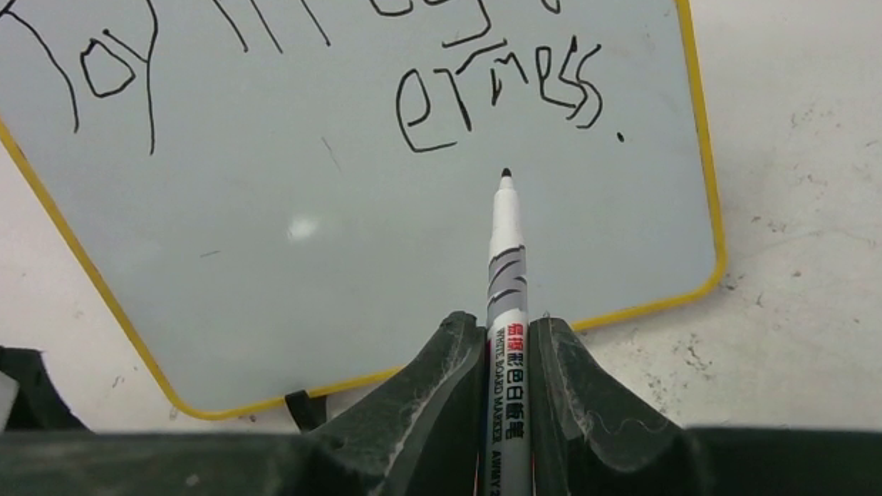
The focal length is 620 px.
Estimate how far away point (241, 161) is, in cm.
32.1
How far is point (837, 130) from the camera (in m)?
0.425
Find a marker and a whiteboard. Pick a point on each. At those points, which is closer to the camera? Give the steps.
Marker: pixel (505, 243), depth ≈ 16.1 cm
Whiteboard: pixel (346, 264), depth ≈ 34.8 cm
Comparison: 16.1 < 34.8
Closer: marker
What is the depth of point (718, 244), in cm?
35.1
